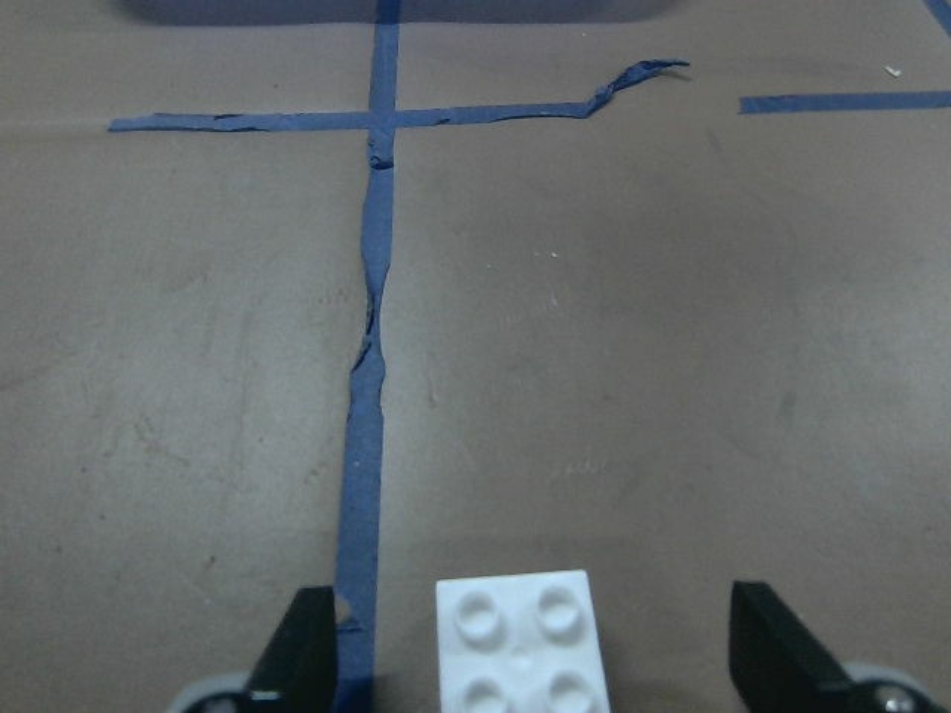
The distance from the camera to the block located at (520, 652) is 134 mm.
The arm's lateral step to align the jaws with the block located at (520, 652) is 4 mm left.
